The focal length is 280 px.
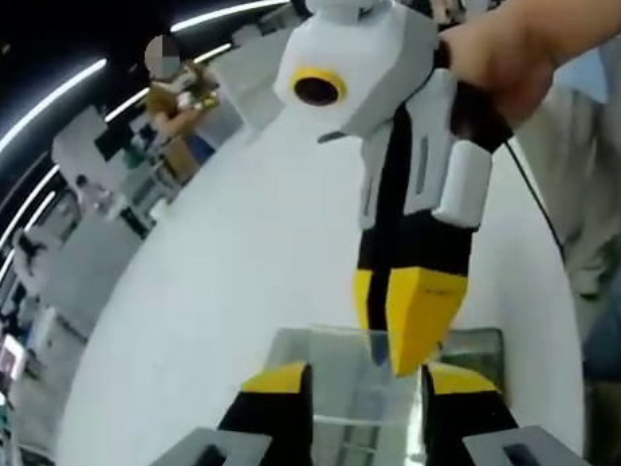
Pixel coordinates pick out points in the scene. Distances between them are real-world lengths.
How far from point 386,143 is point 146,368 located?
572 mm

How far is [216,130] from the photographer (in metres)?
1.396

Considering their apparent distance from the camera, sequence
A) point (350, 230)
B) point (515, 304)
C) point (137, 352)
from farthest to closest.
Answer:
point (137, 352), point (350, 230), point (515, 304)

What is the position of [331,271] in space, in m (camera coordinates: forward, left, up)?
(0.379, -0.028, -0.052)

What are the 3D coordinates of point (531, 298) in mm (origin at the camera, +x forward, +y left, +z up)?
(212, -214, -65)

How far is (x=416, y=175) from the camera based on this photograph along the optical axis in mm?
108

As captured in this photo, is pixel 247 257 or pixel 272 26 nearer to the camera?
pixel 247 257

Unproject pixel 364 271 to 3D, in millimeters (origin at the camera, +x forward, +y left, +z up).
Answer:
(145, -28, -20)

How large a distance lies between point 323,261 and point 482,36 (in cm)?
34.0

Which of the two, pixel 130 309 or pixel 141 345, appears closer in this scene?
pixel 141 345

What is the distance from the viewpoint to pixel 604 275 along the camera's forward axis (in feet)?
2.043

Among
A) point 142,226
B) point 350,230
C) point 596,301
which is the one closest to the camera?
point 350,230

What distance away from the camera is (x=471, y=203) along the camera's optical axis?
0.300 feet

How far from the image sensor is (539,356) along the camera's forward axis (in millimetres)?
173

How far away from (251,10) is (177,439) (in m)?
5.792

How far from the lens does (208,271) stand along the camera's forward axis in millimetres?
548

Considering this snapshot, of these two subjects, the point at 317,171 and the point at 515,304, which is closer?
the point at 515,304

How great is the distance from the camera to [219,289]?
488mm

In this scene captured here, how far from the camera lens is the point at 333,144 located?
673 millimetres

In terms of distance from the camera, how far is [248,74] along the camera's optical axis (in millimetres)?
1067

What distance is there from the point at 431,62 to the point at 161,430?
1.762ft

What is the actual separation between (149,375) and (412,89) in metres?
0.581

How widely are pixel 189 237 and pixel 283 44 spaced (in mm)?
1164
